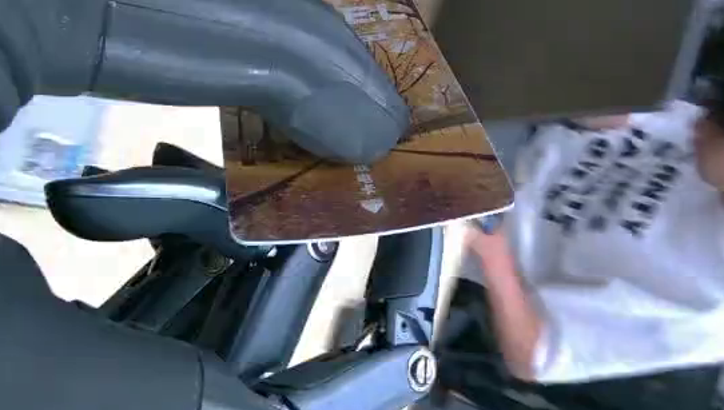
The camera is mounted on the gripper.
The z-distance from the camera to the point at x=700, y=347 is 77.3 centimetres.
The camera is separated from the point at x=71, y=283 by 29.9 centimetres.
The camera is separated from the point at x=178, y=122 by 34.3 centimetres.
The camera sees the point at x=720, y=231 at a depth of 77.3 centimetres.
